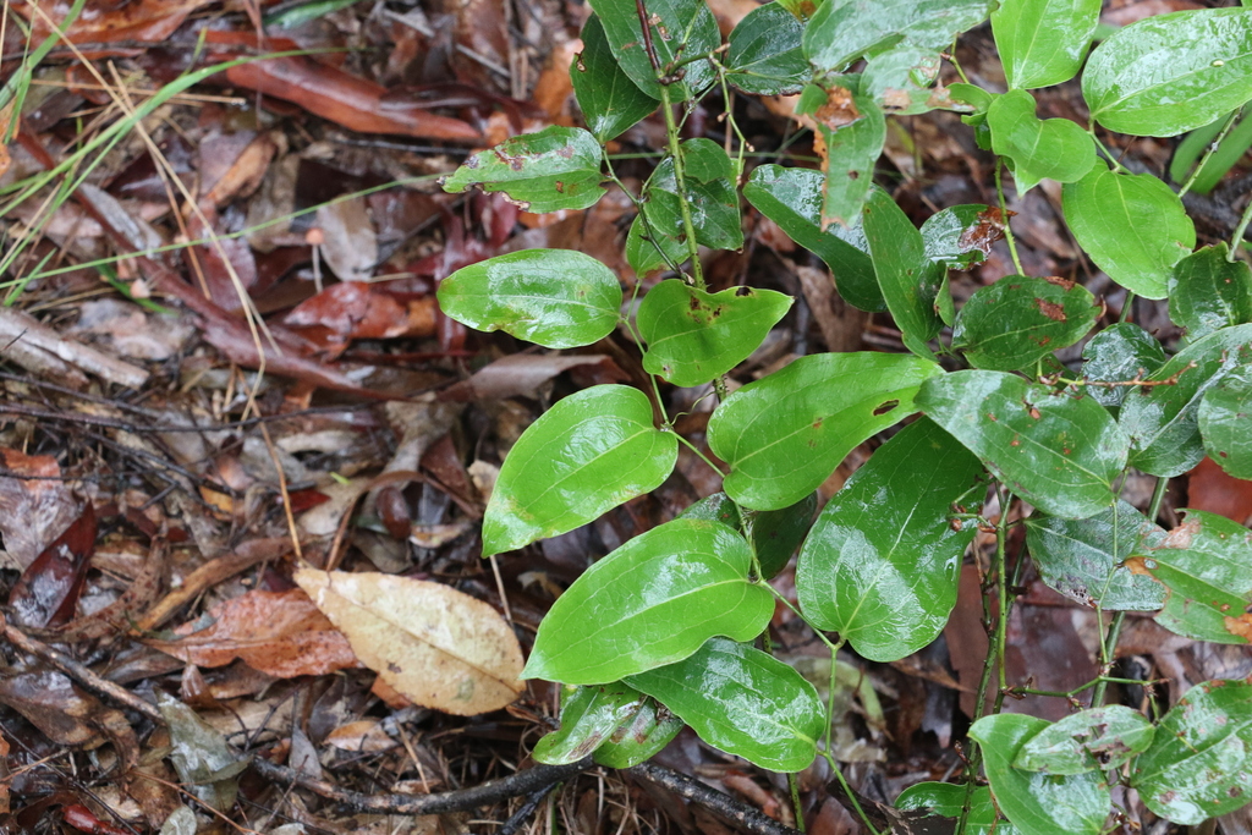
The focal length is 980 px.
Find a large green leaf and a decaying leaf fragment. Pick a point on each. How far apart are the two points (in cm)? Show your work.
Large green leaf: at (649, 606), depth: about 26.6 cm
Decaying leaf fragment: at (422, 638), depth: about 37.9 cm
Difference in the image plane: about 9.2 cm
Depth difference = 37.9 - 26.6 = 11.3 cm
Total distance = sqrt(difference in the image plane^2 + depth difference^2) = sqrt(9.2^2 + 11.3^2) = 14.6 cm
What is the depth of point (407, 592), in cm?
38.8
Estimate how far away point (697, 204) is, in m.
0.293
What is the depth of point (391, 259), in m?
0.511
